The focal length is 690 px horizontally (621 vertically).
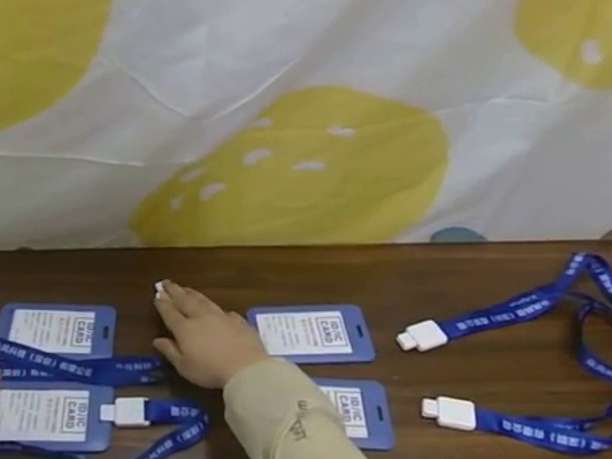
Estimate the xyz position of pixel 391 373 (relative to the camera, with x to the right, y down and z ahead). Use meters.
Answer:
(0.072, 0.142, 0.645)

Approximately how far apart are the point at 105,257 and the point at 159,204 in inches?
4.53

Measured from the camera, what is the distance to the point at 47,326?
0.61 m

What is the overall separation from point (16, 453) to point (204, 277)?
264mm

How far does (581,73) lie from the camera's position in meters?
0.61

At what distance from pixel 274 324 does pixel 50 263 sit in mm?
240

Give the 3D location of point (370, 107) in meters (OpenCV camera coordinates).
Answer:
(0.049, -0.109, 0.581)

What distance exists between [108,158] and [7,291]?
216 millimetres

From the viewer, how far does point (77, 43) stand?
0.44m

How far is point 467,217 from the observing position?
0.75 m

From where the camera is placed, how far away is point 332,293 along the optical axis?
0.70m

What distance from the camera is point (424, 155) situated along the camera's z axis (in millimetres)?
660

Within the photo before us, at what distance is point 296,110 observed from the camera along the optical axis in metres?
0.56

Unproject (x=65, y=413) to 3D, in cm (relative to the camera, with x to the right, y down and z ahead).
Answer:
(-19.8, 17.1, 55.0)

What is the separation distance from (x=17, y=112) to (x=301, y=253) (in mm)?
358

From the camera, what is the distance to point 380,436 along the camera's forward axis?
0.60 meters

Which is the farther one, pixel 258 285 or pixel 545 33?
pixel 258 285

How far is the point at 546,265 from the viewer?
773 millimetres

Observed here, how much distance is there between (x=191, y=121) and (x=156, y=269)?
0.24m
